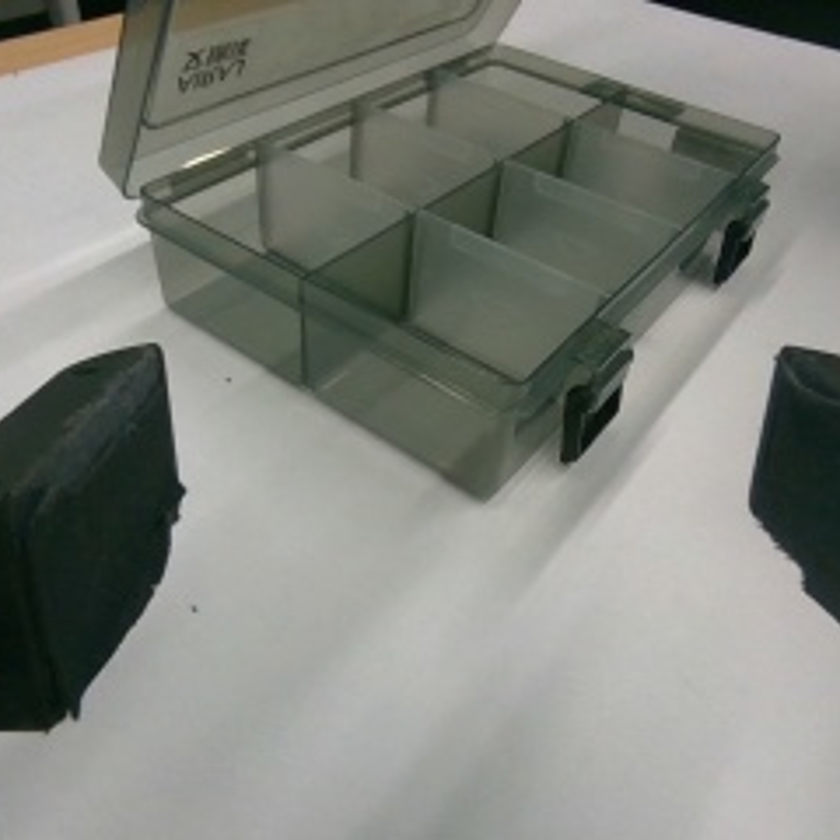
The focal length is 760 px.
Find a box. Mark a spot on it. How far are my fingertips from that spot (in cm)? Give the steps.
Where the fingertips would meet: pixel (480, 433), depth ~ 11.2 cm
Box: pixel (425, 222), depth ~ 22.0 cm
Ahead = object depth - fingertip depth = 22.0 - 11.2 = 10.8 cm
Right of the fingertips ~ -0.6 cm
Down from the fingertips ~ -5.9 cm
Total distance = sqrt(ahead**2 + right**2 + down**2) = sqrt(10.8**2 + (-0.6)**2 + (-5.9)**2) = 12.3 cm
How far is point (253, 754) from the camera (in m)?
0.147
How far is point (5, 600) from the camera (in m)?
0.068
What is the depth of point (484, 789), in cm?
14.6
